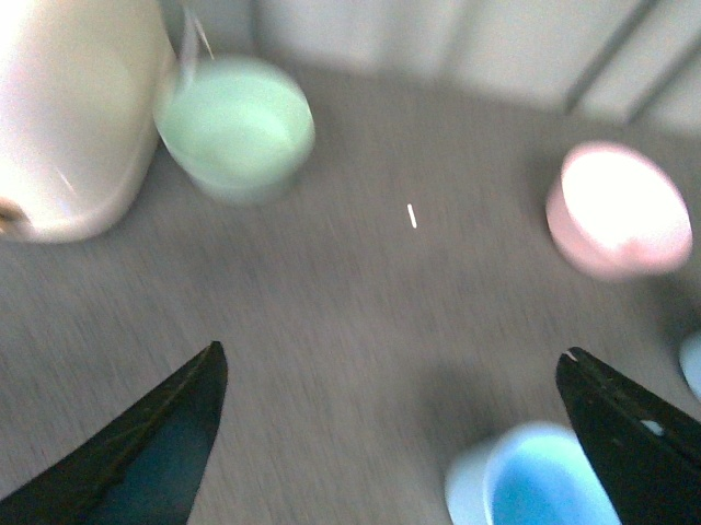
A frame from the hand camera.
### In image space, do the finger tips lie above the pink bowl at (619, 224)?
No.

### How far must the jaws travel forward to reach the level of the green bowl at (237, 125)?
32.4 centimeters in the pointing direction.

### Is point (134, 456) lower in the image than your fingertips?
Yes.

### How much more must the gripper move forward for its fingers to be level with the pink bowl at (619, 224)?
That'd be 30.4 centimeters.

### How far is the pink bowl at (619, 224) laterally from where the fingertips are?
25.0 centimeters right, approximately.

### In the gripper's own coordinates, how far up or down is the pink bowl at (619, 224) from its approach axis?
It's 10.2 centimeters down.

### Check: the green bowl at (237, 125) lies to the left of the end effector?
yes

